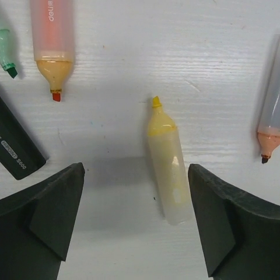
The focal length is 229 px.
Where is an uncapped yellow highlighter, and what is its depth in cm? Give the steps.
Location: (166, 169)
Edges: (151, 163), (183, 157)
Size in pixels = sqrt((183 - 151)**2 + (163 - 157)**2) = 33 px
True size ~ 2.4 cm
Depth = focal length * true size / size in pixels = 229 * 2.4 / 33 = 16.7 cm
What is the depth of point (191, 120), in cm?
17.8
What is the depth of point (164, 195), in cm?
17.9
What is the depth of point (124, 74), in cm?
16.2
